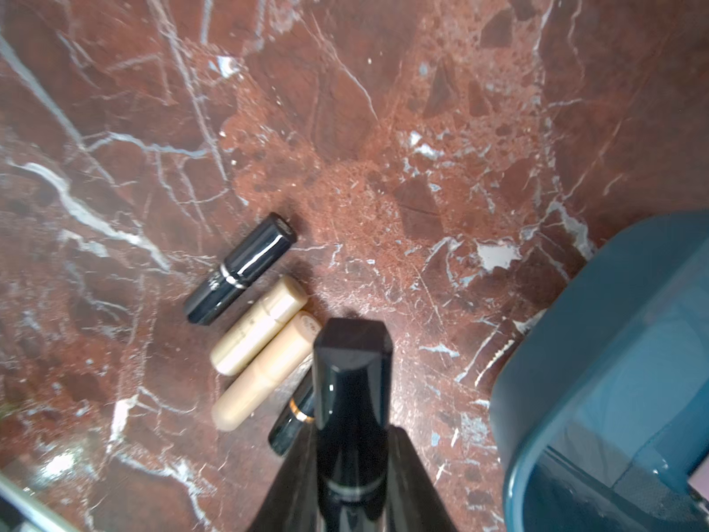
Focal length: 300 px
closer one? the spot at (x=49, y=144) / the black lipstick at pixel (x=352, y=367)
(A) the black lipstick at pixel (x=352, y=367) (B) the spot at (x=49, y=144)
(A)
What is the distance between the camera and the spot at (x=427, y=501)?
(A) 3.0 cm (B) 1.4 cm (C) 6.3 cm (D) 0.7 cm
(C)
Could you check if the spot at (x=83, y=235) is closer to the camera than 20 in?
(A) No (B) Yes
(B)
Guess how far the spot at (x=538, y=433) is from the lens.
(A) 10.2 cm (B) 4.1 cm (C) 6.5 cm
(A)
